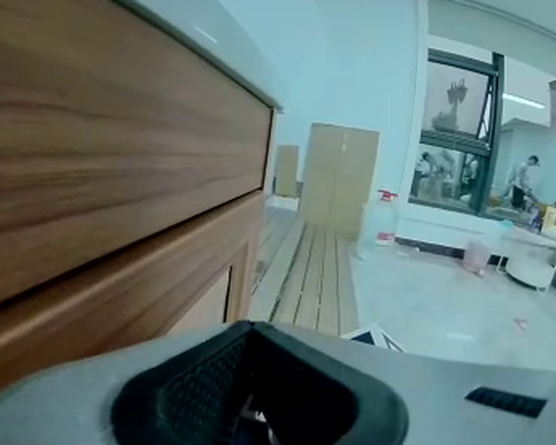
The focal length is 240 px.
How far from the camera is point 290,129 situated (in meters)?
2.119

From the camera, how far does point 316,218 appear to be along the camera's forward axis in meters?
2.230

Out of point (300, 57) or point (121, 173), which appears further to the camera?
point (300, 57)

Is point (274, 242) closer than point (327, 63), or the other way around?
point (274, 242)

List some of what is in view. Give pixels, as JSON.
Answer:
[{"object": "cabinet", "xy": [5, 166]}]

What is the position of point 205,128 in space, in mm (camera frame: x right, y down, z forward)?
(-33, -43, 103)

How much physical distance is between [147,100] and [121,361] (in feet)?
0.299

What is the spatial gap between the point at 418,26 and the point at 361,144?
4.086 feet

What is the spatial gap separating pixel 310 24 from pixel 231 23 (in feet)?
8.107

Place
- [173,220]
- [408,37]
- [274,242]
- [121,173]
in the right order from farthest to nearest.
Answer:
[408,37]
[274,242]
[173,220]
[121,173]

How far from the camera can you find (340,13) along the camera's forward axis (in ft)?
5.779

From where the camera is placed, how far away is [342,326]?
0.934 meters

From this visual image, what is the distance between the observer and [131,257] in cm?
7.7

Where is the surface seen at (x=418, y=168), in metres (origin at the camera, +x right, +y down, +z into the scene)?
(1.367, -0.501, 2.192)

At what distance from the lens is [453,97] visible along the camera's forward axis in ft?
6.430

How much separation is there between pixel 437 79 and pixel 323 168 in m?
1.460

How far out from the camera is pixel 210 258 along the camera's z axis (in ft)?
0.457

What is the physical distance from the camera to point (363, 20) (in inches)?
68.70
